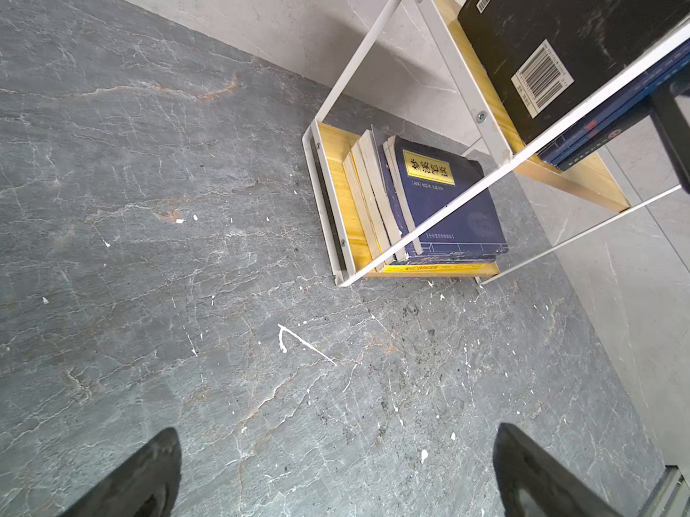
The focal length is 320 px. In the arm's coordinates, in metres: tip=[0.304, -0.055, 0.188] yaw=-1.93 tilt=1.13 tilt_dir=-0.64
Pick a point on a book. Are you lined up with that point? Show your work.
Book: at (563, 146)
Where the gripper would land if it went straight down: (214, 475)
Offset right in the image ≈ 0.155 m
Offset up in the image ≈ 0.181 m
Image right, in the arm's axes = (cos(yaw), sin(yaw)) = (cos(-1.93), sin(-1.93)) = (-0.352, -0.936)
Image up, in the arm's axes = (-sin(yaw), cos(yaw)) = (0.936, -0.352)
Move = offset right × image right + offset up × image up = 0.155 × (-0.352, -0.936) + 0.181 × (0.936, -0.352) = (0.115, -0.209) m
Goal = tip + move = (0.304, -0.055) + (0.115, -0.209) = (0.419, -0.264) m
Distance to move = √(0.115² + (-0.209)²) = 0.239 m
Lined up (within 0.02 m)? 0.239 ≥ 0.02, so no
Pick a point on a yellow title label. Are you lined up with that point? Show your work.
Yellow title label: at (422, 167)
Where the gripper would land if it went straight down: (214, 475)
Offset right in the image ≈ 0.151 m
Offset up in the image ≈ 0.282 m
Image right, in the arm's axes = (cos(yaw), sin(yaw)) = (cos(-1.93), sin(-1.93)) = (-0.352, -0.936)
Image up, in the arm's axes = (-sin(yaw), cos(yaw)) = (0.936, -0.352)
Move = offset right × image right + offset up × image up = 0.151 × (-0.352, -0.936) + 0.282 × (0.936, -0.352) = (0.211, -0.241) m
Goal = tip + move = (0.304, -0.055) + (0.211, -0.241) = (0.515, -0.296) m
Distance to move = √(0.211² + (-0.241)²) = 0.320 m
Lined up (within 0.02 m)? 0.320 ≥ 0.02, so no
